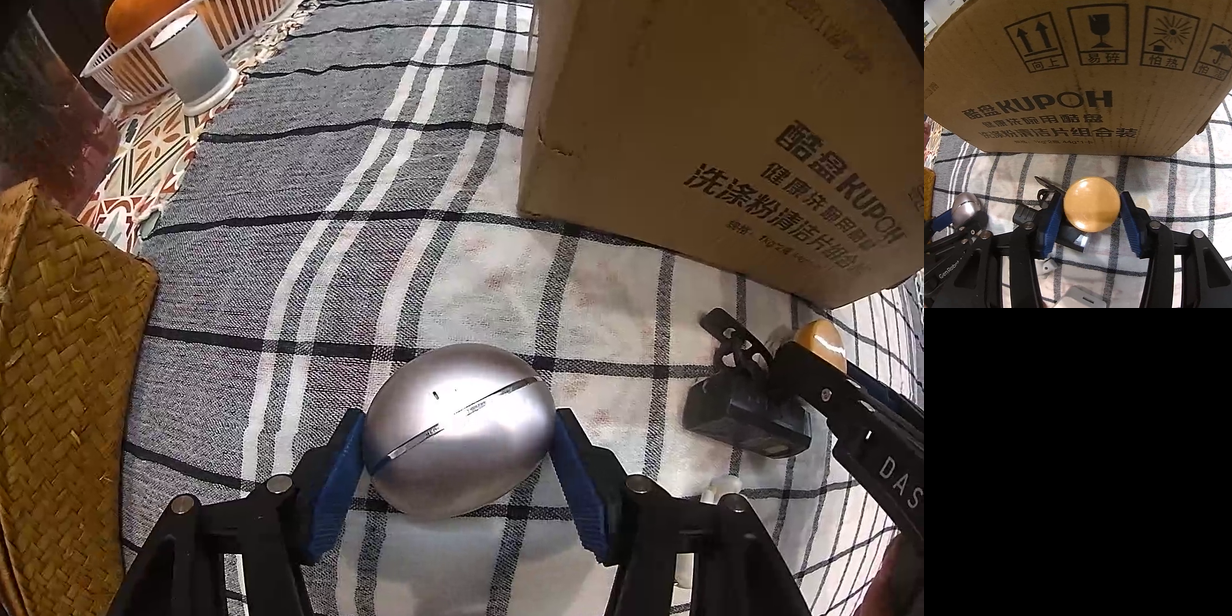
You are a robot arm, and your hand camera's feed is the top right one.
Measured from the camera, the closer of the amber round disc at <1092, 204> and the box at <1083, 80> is the box.
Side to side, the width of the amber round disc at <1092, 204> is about 4.1 cm.
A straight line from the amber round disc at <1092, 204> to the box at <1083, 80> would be 7.9 cm long.
